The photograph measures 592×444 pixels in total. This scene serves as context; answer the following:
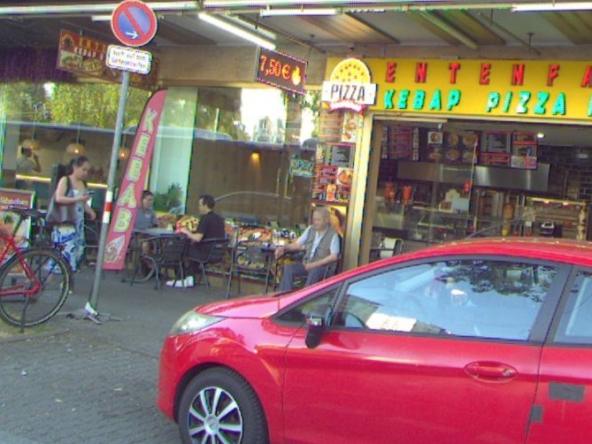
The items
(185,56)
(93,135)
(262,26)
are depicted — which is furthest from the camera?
(93,135)

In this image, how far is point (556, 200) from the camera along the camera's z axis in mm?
15358

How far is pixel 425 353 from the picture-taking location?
4.17 m

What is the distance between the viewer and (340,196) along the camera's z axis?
1134cm

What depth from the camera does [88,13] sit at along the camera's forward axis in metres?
11.1

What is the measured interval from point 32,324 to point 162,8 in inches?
162

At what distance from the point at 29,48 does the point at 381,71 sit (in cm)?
673

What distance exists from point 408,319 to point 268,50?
643cm

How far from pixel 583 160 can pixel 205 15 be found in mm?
8256

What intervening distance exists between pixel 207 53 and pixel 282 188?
10.7 ft

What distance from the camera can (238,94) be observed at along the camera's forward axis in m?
14.1

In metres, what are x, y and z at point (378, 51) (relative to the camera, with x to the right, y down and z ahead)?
(1.07, -2.10, 11.13)

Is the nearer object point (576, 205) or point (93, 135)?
point (576, 205)

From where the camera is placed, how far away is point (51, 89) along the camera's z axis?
55.8ft

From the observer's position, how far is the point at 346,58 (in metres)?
11.4

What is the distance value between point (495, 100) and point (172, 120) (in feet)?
17.6

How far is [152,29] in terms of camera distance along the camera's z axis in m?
8.40

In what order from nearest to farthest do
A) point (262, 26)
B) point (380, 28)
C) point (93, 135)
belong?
point (380, 28), point (262, 26), point (93, 135)

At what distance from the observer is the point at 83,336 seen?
310 inches

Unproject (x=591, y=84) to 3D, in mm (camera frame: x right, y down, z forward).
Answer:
(3277, -1473, 9421)

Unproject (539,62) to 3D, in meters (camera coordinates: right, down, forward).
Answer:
(2.81, -1.77, 9.85)

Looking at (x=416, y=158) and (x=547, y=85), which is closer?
(x=547, y=85)

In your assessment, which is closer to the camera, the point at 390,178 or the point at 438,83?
the point at 438,83
